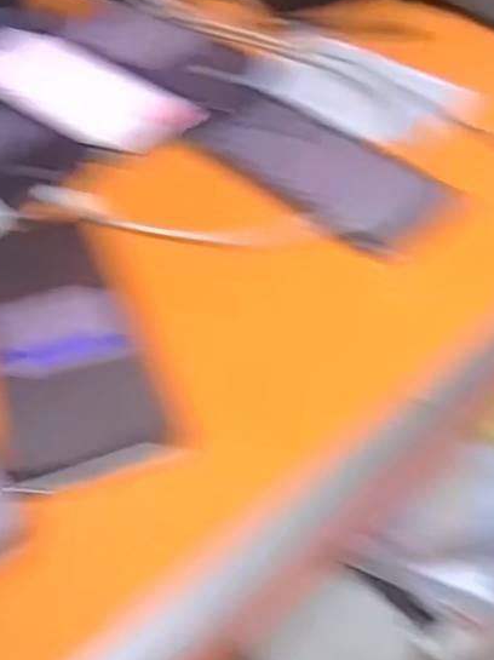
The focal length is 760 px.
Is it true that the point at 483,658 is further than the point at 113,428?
Yes

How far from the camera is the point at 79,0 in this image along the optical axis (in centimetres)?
61.0

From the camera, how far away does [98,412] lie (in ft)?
1.11

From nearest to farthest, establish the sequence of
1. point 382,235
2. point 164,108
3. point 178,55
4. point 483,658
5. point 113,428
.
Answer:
1. point 113,428
2. point 382,235
3. point 164,108
4. point 178,55
5. point 483,658

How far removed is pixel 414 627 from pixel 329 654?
0.354 ft

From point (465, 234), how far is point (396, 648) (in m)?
0.64

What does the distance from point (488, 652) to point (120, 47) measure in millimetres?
736

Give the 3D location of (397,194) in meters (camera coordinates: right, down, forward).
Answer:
(0.088, -0.079, 0.453)

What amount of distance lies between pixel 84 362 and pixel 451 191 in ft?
0.78

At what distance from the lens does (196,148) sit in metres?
0.49

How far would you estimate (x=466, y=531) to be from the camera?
2.815ft

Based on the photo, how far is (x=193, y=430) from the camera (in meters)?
0.34

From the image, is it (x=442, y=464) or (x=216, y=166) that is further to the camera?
(x=442, y=464)

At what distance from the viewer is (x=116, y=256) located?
40.8 centimetres

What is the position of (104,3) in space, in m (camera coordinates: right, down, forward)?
(-0.111, -0.255, 0.612)

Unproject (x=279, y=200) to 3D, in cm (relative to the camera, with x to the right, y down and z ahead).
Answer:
(1.9, -7.5, 45.1)

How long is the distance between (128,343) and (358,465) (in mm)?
123

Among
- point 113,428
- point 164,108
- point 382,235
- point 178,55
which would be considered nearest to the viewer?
point 113,428

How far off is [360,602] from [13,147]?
0.69 metres

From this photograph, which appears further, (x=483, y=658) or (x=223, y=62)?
(x=483, y=658)

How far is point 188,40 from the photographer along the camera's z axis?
0.59m

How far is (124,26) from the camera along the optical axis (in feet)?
1.96

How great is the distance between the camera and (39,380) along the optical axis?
1.135ft
